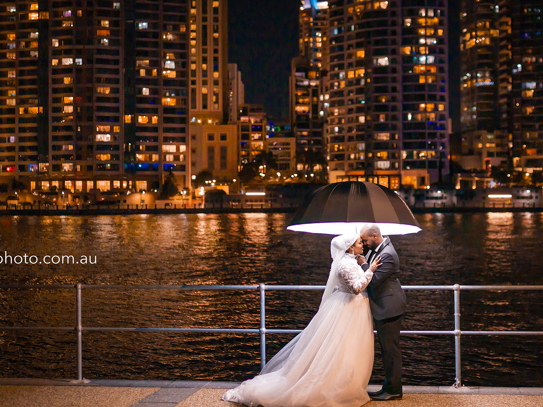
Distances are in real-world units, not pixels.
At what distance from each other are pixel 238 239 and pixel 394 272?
70937 mm

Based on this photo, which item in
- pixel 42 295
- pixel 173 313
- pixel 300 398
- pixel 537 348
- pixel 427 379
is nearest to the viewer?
pixel 300 398

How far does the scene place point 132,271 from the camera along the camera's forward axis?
51050mm

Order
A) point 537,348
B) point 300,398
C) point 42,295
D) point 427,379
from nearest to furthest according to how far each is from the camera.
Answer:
1. point 300,398
2. point 427,379
3. point 537,348
4. point 42,295

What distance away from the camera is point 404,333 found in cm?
853

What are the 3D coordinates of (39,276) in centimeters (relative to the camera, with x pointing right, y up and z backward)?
(-1493, -471, -4864)

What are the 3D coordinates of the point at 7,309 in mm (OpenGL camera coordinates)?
(-12224, -4895, -35152)

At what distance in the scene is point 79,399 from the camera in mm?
8622

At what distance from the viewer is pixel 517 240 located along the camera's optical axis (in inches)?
2987

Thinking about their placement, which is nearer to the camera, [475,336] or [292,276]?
[475,336]

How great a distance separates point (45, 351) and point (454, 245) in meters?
51.7

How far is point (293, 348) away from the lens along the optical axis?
8.57 meters

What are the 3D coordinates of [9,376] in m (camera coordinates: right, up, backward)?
(-7.58, -5.00, -22.01)

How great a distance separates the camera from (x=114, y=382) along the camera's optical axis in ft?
31.2

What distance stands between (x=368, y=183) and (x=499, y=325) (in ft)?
74.4

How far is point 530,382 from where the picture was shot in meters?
19.8

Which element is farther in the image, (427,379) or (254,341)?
(254,341)

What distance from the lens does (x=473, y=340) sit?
87.6ft

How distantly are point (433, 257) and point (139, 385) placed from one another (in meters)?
52.8

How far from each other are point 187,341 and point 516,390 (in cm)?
1906

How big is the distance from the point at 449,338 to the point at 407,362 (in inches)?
203

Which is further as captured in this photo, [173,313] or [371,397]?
[173,313]

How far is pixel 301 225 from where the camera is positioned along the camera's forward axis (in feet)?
28.1
